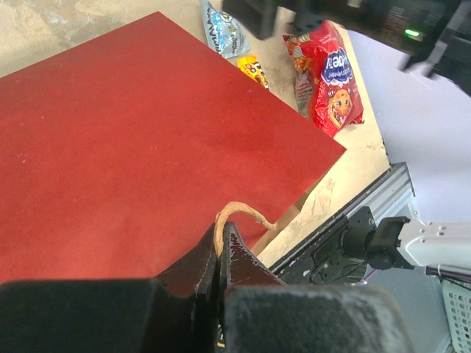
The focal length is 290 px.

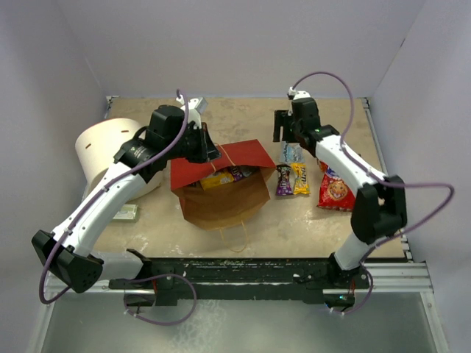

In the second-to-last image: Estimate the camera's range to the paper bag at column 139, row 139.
0.222 meters

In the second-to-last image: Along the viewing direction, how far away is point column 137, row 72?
0.268 meters

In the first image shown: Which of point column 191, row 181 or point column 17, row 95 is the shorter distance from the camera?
Point column 191, row 181

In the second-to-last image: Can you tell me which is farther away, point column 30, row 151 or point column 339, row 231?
Point column 339, row 231

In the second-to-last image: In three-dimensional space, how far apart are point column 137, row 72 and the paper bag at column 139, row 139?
0.086 meters

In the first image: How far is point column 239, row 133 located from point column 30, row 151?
0.157 meters

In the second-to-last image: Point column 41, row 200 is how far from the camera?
0.187 meters

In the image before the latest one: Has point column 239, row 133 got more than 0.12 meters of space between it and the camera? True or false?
True

